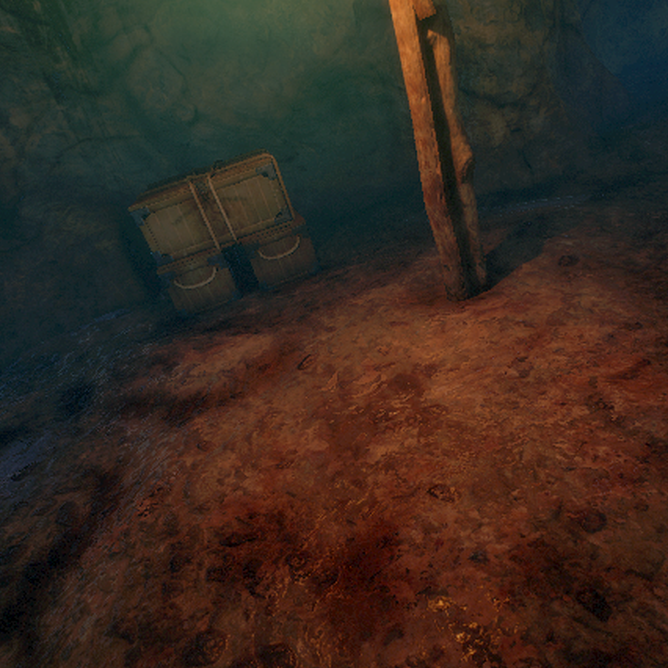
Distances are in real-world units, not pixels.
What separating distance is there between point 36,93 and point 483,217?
26.5 ft

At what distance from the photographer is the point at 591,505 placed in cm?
266

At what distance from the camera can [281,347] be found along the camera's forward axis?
589cm

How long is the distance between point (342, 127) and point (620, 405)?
852cm

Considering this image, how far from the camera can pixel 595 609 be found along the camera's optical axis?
2153mm

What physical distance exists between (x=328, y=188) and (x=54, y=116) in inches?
202

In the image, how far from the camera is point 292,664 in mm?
2325

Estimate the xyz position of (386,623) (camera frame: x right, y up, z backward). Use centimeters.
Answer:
(27, -148, -238)

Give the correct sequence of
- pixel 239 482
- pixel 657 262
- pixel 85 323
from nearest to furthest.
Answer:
pixel 239 482 < pixel 657 262 < pixel 85 323

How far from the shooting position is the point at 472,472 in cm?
316

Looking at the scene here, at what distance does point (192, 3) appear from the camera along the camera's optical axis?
9.83 m

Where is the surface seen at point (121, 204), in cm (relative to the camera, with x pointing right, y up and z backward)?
(-421, 250, -1066)

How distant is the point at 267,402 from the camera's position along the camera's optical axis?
4798 mm

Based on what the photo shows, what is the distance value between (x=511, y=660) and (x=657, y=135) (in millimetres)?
8316

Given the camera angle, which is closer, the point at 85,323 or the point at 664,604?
the point at 664,604

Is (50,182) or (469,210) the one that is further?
(50,182)

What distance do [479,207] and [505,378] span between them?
5.04 metres

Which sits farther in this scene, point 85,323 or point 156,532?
point 85,323

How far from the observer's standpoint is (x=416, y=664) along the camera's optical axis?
2157mm

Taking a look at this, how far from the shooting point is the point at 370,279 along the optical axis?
22.7ft

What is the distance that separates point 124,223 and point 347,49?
519 cm

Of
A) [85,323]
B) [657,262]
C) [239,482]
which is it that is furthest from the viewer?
[85,323]

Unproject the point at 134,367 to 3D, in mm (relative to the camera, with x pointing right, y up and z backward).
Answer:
(-2509, -465, -6464)
